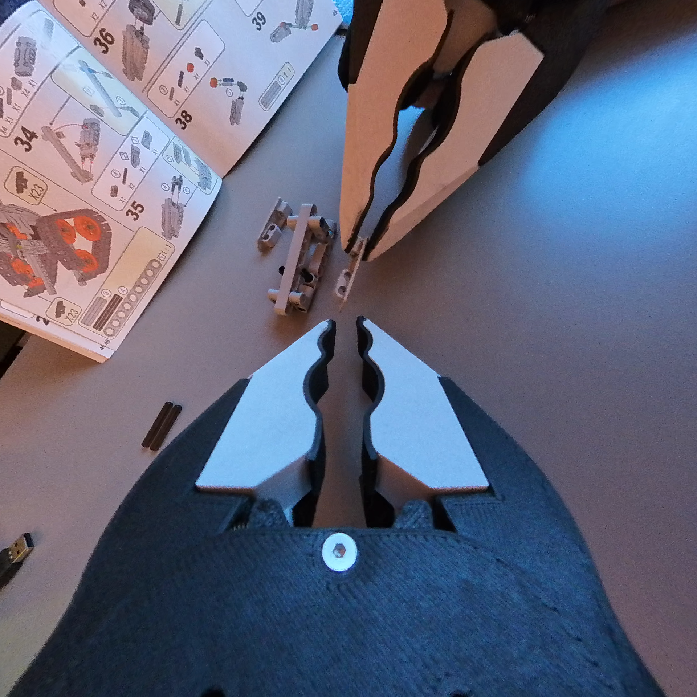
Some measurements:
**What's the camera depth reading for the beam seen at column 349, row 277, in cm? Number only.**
15.3

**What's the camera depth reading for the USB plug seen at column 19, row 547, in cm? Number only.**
19.3

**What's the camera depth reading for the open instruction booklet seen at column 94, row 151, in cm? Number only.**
18.9

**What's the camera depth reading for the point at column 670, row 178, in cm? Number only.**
13.9

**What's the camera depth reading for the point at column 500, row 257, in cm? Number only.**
15.5

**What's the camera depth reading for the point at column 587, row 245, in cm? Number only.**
14.2

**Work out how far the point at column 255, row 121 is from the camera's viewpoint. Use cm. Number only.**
24.5

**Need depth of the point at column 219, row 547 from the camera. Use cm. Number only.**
5.1

